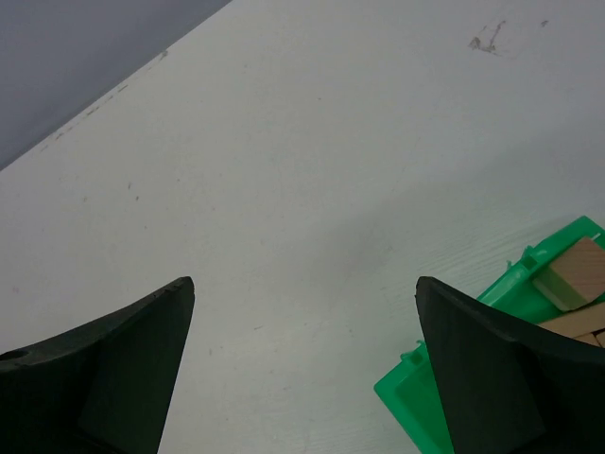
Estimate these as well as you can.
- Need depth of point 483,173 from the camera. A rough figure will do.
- 31 cm
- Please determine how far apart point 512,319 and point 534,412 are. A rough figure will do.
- 3 cm
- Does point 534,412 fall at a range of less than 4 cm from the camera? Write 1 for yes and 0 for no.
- 0
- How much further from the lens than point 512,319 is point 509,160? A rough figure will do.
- 21 cm
